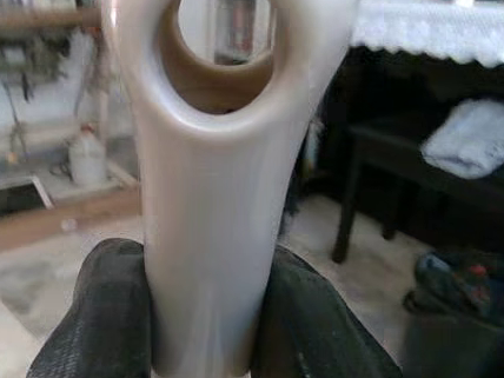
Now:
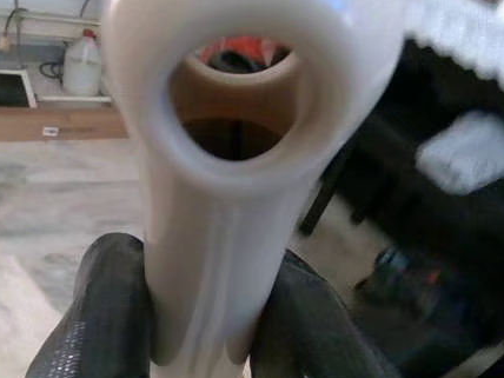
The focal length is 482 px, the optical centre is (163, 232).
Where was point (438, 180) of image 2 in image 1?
[453, 169]
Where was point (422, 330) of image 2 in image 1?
[484, 326]
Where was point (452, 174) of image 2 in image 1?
[466, 160]
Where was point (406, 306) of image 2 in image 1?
[460, 305]
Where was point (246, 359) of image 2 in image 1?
on the gripper
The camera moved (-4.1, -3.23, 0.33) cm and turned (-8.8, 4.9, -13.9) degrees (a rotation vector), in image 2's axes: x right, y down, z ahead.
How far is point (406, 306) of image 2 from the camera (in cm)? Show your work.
Same point in image 1: (460, 305)
Lens distortion: small
Corrected for the turn = (460, 305) rotated by (8.8, -4.9, 13.9) degrees = (385, 289)
Disparity in x = 385 - 406 = -21 px
Pixels from centre = 385 - 163 = 222 px
Depth = (focal length * move right - pixels from centre * move ahead) / disparity = (482 * (-4.1) - 222 * 0.33) / (-21) = (-1976.2 - 73.26) / (-21) = -2049.46 / (-21) = 97.6 cm
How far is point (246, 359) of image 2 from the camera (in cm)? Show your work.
Same point in image 1: it moves with the camera, so can't triangulate
Estimated depth ~ 9.3 cm
